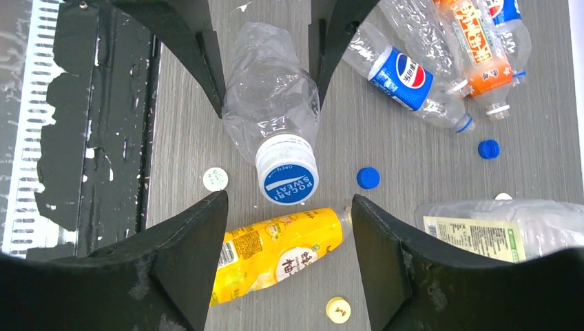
Operator: If this scene were split into depth-ordered layers for compositing, would the layer for the white cap seen at [284, 156] sit below the layer for the plain blue cap seen at [368, 175]?
Robot: no
Operator: Tearing strips off a print of this image starting at its bottom, which of the small yellow cap seen at [337, 306] or the plain blue cap seen at [368, 175] is torn away first?
Robot: the small yellow cap
Operator: If you pan a magnifier downward starting at the photo's top edge, which of the plain blue cap seen at [368, 175] or the small yellow cap seen at [337, 306] does it pass over first?
Robot: the plain blue cap
Operator: Starting at the camera, which would the arm touch after the shorter straight move, the white cap seen at [284, 156] or the plain blue cap seen at [368, 175]?
Robot: the white cap
